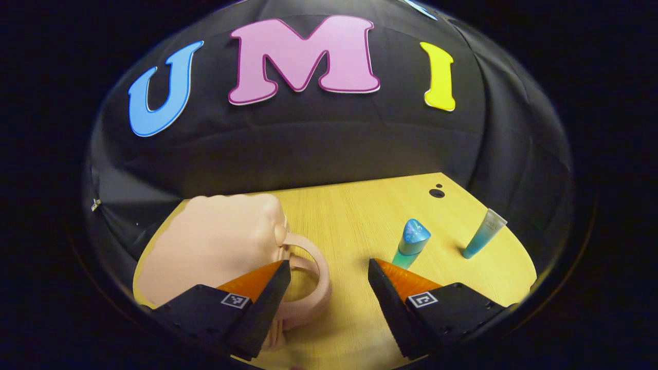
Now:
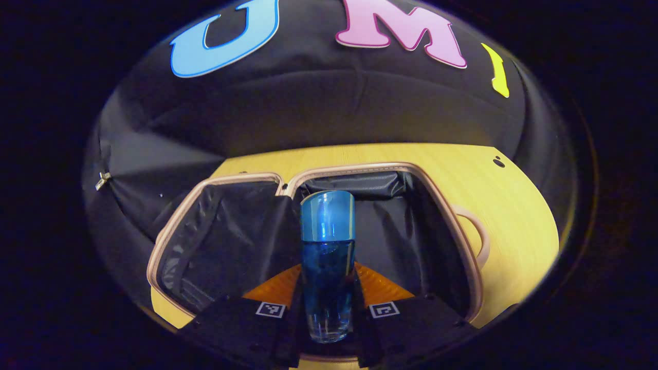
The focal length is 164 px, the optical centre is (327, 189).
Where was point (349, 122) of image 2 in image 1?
[263, 171]
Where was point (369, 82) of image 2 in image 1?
[270, 135]
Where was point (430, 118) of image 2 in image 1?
[340, 157]
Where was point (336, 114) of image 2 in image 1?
[250, 166]
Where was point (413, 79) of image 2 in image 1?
[313, 123]
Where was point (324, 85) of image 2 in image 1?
[235, 143]
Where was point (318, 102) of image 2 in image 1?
[234, 157]
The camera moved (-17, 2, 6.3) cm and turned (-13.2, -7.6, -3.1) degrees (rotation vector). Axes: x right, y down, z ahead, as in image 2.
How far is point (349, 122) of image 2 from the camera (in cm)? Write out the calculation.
In image 1: (263, 171)
Lens distortion: too large to triangulate
Estimated depth ≈ 36.4 cm
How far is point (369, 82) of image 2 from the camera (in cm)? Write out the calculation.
In image 1: (270, 135)
Lens distortion: too large to triangulate
Estimated depth ≈ 27.2 cm
